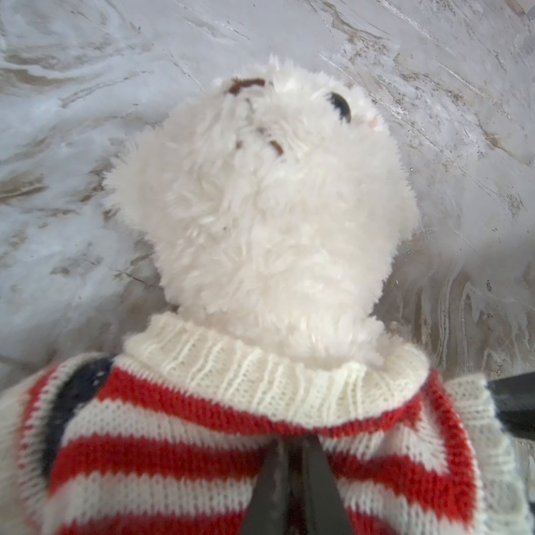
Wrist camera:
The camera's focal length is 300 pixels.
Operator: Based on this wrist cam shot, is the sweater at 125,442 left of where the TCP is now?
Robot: Yes.
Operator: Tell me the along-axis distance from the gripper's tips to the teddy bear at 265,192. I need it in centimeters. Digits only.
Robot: 3.5
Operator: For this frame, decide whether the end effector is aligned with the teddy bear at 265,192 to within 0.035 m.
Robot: No.
